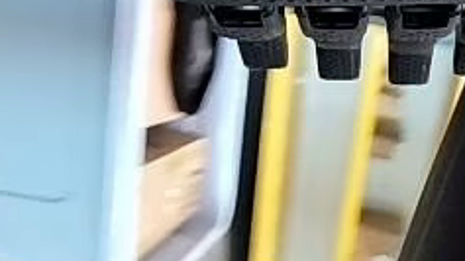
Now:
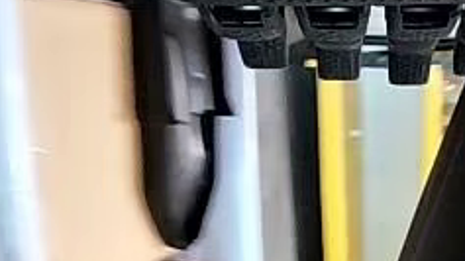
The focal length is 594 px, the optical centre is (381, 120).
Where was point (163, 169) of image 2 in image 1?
[184, 53]
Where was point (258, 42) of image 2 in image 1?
on the gripper
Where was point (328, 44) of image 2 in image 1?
on the gripper
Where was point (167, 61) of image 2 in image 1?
out of view
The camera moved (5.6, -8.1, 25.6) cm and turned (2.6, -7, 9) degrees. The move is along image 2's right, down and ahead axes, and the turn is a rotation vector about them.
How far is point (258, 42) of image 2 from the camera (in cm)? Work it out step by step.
Same point in image 1: it moves with the camera, so can't triangulate
Depth by eye ≈ 14.4 cm
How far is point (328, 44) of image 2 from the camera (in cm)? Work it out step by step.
Same point in image 1: it moves with the camera, so can't triangulate
Depth by eye ≈ 13.6 cm
